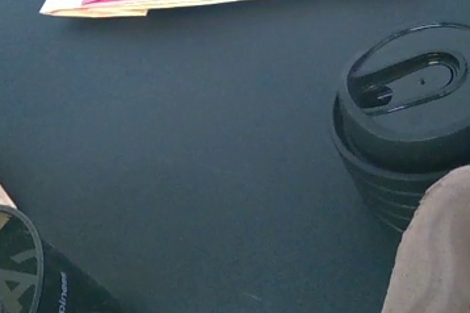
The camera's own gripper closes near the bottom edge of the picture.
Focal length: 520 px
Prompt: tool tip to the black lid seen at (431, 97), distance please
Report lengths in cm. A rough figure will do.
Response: Roughly 14 cm

